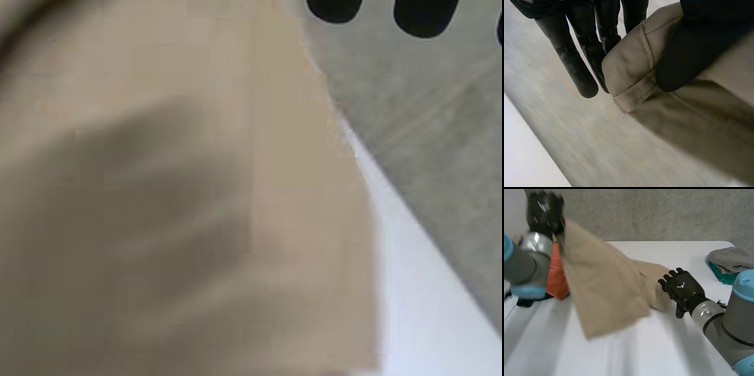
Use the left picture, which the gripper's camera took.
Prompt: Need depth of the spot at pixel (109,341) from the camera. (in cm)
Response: 27.3

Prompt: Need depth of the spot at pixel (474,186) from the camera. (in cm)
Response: 69.3

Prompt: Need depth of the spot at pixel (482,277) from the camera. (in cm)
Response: 68.4

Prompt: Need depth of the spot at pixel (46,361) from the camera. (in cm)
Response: 24.5

